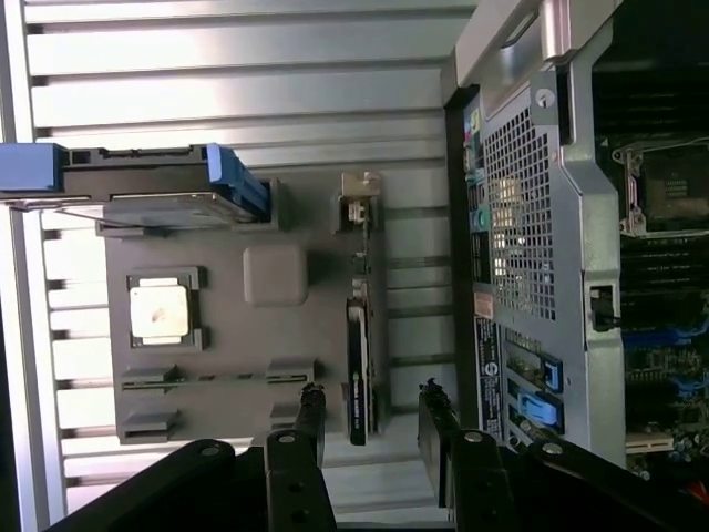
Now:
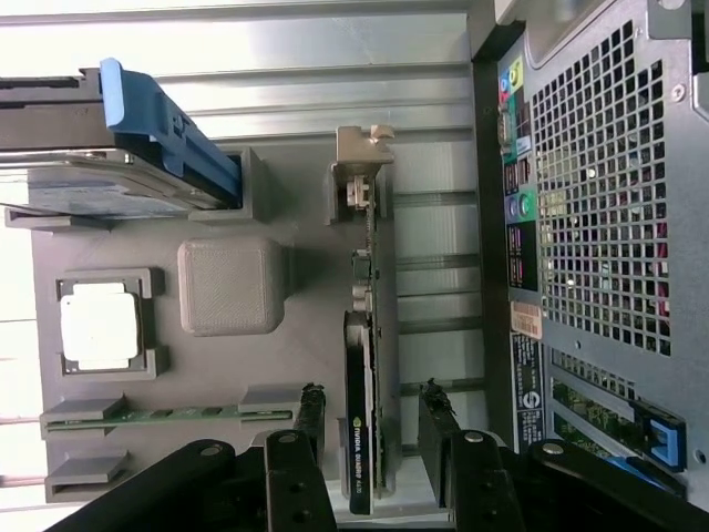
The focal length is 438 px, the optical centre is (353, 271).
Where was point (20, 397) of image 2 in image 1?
[94, 367]
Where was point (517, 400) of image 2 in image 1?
[480, 369]
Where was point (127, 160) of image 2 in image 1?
[214, 197]
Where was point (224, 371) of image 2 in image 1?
[253, 347]
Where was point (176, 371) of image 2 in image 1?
[216, 346]
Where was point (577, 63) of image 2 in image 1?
[512, 121]
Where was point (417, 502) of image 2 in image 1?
[402, 451]
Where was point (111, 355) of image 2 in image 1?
[167, 333]
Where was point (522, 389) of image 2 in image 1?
[484, 360]
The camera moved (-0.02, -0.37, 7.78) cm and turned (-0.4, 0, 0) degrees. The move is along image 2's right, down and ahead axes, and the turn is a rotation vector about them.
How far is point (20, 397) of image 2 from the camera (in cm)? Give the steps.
In image 1: (94, 367)
Lens distortion: small
Without the rotation = (94, 367) rotated by (0.4, 0, 0) degrees = (94, 364)
Disparity in x = 94 − 20 = 74 px
Pixels from centre = 94 − 353 = -259 px
Depth = (focal length × move right − pixels from centre × move ahead) ÷ disparity = (438 × (-0.02) − (-259) × 7.78) ÷ 74 = (-8.76 − (-2015.02)) ÷ 74 = 2006.26 ÷ 74 = 27.1 cm
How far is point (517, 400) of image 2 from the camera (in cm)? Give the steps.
In image 1: (480, 369)
Lens distortion: small
Without the rotation = (480, 369) rotated by (0.4, 0, 0) degrees = (480, 366)
Disparity in x = 480 − 517 = -37 px
Pixels from centre = 480 − 353 = 127 px
Depth = (focal length × move right − pixels from centre × move ahead) ÷ disparity = (438 × (-0.02) − 127 × 7.78) ÷ (-37) = (-8.76 − 988.06) ÷ (-37) = -996.82 ÷ (-37) = 26.9 cm
